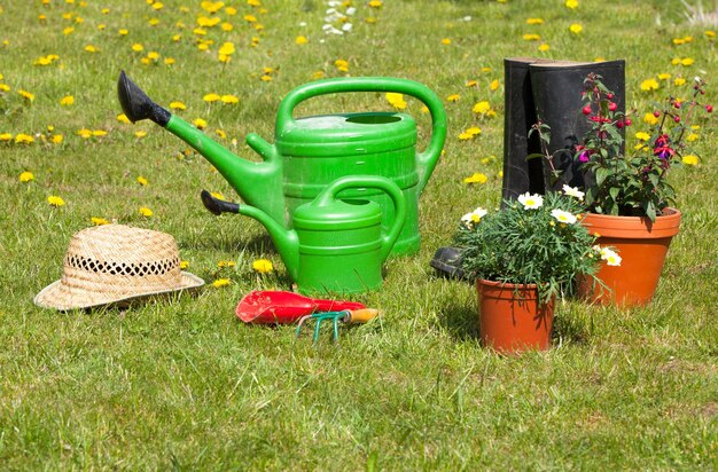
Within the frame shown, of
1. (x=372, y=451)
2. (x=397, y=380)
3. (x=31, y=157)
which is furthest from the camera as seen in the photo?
(x=31, y=157)

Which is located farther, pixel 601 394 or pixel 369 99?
pixel 369 99

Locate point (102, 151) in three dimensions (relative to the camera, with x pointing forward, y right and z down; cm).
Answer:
(1112, -140, -46)

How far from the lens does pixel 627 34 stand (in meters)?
13.9

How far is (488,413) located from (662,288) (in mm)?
1884

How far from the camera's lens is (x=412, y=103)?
12156 mm

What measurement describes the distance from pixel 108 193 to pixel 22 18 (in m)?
6.77

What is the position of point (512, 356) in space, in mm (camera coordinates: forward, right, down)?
(5809, 437, 345)

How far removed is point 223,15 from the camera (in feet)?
53.5

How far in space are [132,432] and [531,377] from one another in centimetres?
120

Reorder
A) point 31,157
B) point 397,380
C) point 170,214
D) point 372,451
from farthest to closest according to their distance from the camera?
point 31,157, point 170,214, point 397,380, point 372,451

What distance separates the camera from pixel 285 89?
42.0 feet

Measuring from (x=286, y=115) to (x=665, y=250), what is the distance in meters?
1.67

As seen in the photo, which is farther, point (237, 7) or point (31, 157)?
point (237, 7)

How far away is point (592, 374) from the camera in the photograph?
5.63 meters

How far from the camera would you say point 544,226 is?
5652mm

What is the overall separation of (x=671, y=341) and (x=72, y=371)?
5.80 feet

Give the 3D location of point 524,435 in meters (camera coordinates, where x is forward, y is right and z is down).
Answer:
(4.96, 0.40, 0.49)

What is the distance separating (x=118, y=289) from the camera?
659 centimetres

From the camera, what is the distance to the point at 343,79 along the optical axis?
7582 mm

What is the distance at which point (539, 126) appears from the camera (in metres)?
6.82

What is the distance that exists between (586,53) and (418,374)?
7.61 meters

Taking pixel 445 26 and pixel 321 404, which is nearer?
pixel 321 404
